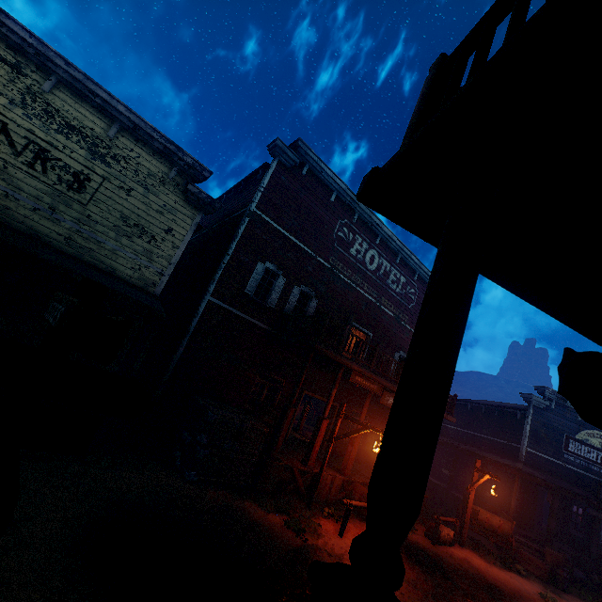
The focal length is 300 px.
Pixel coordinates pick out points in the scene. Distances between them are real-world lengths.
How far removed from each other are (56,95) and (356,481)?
1566 cm

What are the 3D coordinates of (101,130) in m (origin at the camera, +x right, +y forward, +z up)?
(-5.95, 8.95, 5.08)

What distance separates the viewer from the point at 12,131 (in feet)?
25.7

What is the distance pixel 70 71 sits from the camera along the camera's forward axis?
27.1ft

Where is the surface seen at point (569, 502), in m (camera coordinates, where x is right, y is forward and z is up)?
(15.45, 17.31, -11.60)

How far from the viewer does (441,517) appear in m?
11.5

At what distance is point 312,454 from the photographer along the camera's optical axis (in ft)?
34.0

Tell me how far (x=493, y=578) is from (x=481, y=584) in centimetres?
144

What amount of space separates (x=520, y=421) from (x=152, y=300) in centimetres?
2159

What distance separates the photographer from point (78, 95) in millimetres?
8648

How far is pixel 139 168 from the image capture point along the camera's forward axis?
9562mm

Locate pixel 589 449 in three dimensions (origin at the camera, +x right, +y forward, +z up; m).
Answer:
(17.48, 18.25, -8.98)

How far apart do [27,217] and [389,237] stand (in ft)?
49.6

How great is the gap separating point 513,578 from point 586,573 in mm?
7987

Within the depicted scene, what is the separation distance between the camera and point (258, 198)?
39.9 feet

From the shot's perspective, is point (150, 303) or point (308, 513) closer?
point (150, 303)

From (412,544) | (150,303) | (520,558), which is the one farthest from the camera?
(520,558)

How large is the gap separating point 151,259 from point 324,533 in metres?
9.54

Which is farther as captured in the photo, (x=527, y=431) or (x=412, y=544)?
(x=527, y=431)

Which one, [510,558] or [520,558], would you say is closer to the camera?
[510,558]

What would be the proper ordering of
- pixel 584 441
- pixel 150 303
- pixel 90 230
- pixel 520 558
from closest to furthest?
pixel 150 303 < pixel 90 230 < pixel 520 558 < pixel 584 441

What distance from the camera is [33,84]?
8062 mm

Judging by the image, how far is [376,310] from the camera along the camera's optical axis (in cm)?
1648
